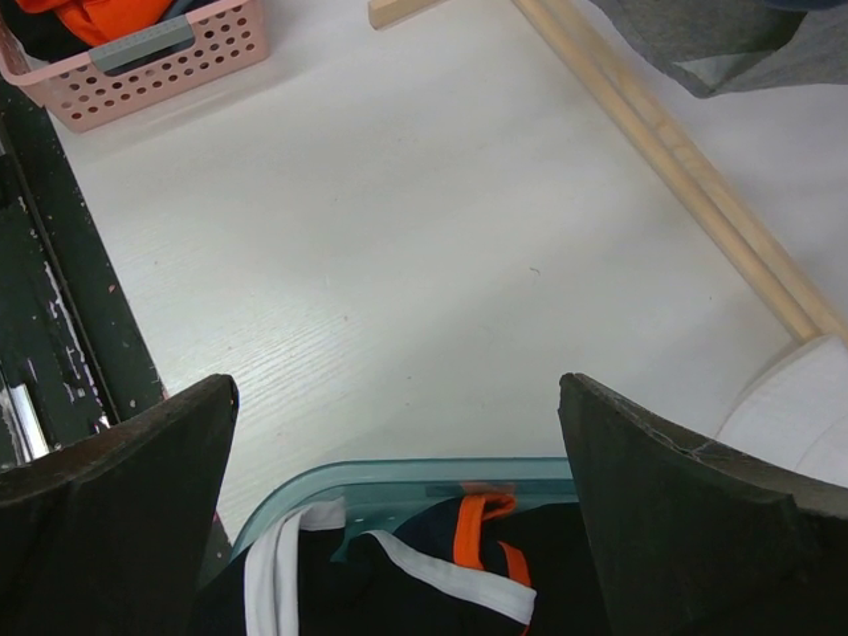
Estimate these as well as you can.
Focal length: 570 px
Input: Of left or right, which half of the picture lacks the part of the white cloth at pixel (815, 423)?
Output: Left
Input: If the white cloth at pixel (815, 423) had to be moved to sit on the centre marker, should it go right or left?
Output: Left
